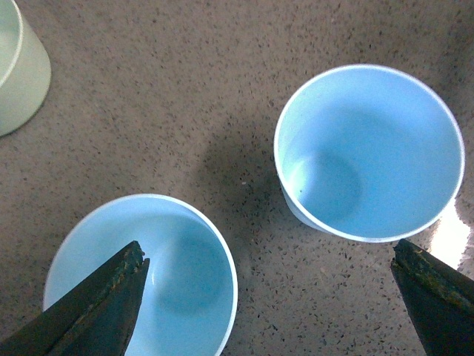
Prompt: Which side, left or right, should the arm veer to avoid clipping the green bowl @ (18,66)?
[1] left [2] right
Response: 2

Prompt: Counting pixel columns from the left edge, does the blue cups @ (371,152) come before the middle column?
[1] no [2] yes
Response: 1

